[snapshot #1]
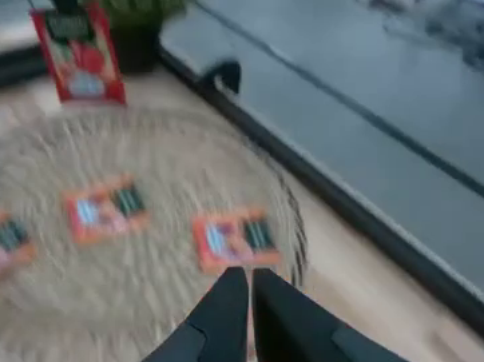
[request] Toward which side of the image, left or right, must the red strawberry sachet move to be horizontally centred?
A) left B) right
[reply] B
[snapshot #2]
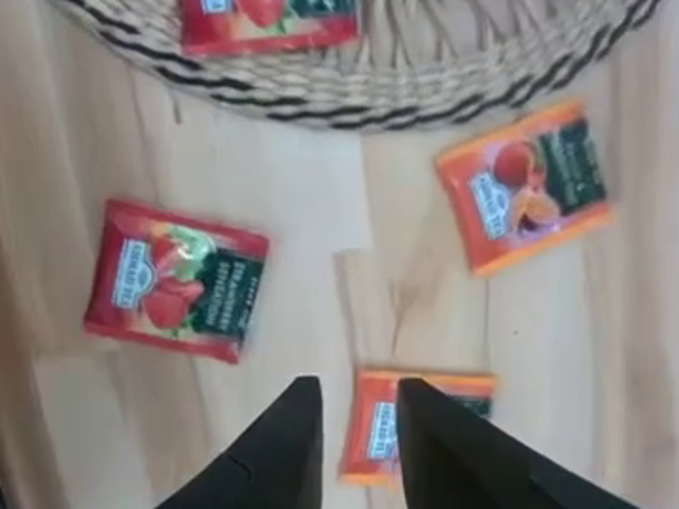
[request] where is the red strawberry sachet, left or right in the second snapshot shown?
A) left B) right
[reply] A
